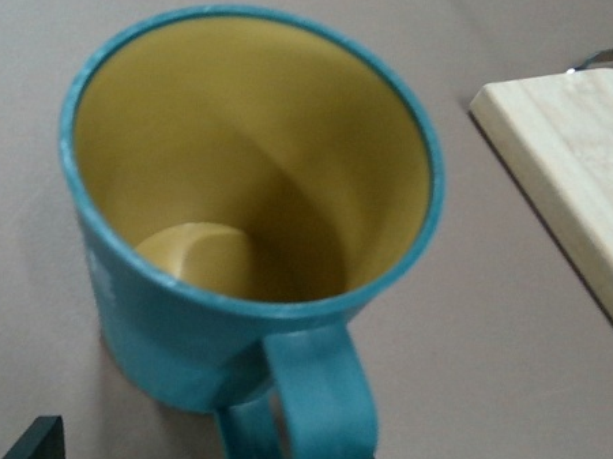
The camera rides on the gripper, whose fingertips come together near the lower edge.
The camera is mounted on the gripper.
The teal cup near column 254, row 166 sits 9.4 centimeters from the gripper's fingertips.
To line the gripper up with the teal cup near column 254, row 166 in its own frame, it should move 1.9 centimeters to the right and 9.0 centimeters up.
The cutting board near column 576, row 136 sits 22.9 centimeters from the gripper's fingertips.
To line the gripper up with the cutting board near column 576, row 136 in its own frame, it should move 17.6 centimeters to the right and 11.1 centimeters up.
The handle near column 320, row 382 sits 8.2 centimeters from the gripper's fingertips.
